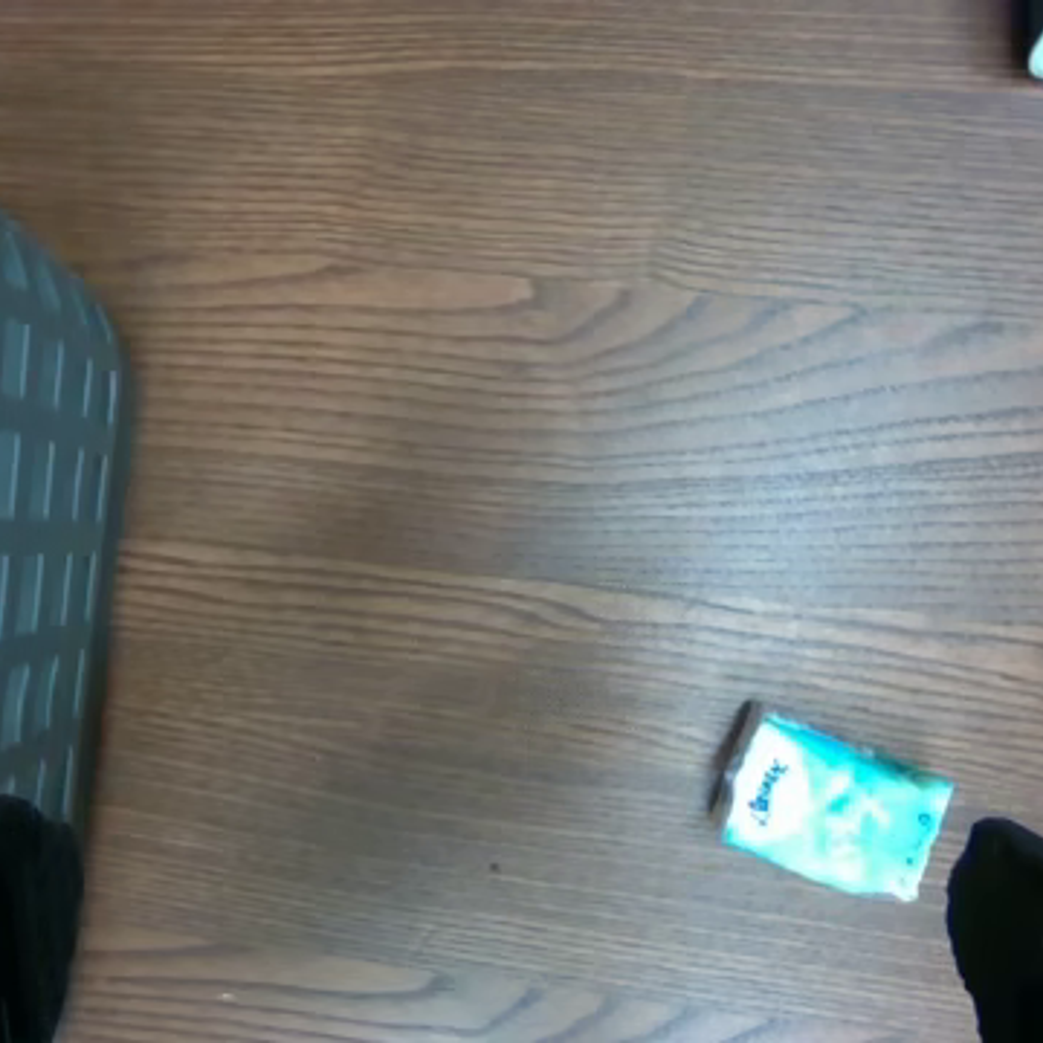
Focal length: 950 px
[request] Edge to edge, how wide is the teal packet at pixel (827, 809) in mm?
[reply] About 49 millimetres across.
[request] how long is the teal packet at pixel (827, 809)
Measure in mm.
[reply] I'd guess 76 millimetres.
